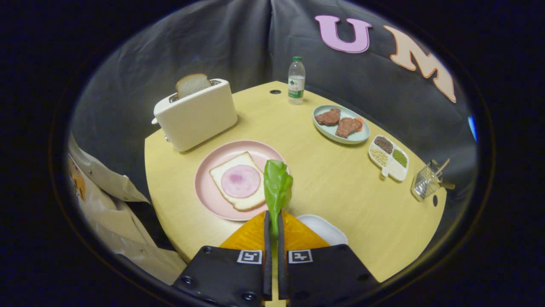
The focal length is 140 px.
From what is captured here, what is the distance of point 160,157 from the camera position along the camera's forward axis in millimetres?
354

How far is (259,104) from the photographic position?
0.529 m

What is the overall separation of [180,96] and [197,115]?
8.1 cm

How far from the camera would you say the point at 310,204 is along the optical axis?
0.284 metres

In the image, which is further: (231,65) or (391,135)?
(231,65)

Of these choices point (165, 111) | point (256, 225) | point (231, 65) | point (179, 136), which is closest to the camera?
point (256, 225)

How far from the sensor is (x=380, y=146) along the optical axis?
1.179 feet

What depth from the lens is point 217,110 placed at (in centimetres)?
34.0

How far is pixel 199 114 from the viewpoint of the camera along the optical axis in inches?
12.12

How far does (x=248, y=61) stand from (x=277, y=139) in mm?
659

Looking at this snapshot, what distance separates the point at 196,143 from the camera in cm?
36.9

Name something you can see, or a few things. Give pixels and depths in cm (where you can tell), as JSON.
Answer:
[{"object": "leafy greens", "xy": [276, 187], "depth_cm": 14.9}, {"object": "white tray", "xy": [324, 228]}, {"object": "pink plate", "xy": [204, 187], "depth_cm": 27.6}, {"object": "cream toaster", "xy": [196, 115], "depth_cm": 30.5}, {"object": "yellow tabletop", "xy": [332, 187], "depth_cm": 30.7}]

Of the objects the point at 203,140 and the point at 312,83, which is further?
the point at 312,83

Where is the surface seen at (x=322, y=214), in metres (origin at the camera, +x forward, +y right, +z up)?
(0.267, 0.100, -0.137)

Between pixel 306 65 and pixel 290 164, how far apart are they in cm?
65.1

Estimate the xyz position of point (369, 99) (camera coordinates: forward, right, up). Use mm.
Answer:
(471, 419, 305)

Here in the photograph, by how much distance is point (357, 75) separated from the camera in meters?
0.430

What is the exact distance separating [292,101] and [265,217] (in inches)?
20.14
